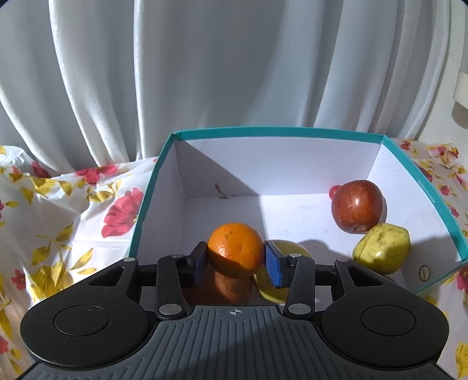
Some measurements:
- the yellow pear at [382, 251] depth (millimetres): 186
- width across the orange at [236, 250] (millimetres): 35
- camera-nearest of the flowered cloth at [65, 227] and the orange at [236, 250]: orange
